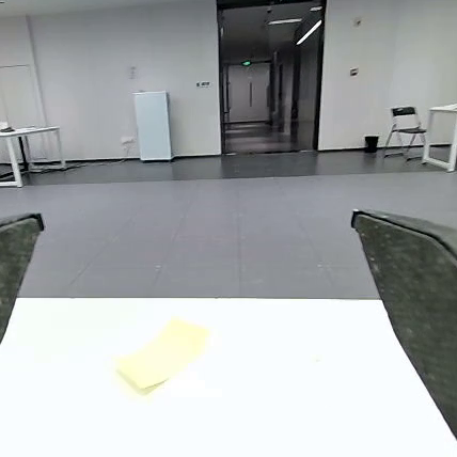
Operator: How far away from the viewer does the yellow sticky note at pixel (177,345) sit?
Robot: 12.8 inches
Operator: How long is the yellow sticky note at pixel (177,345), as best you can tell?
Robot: 3.5 inches
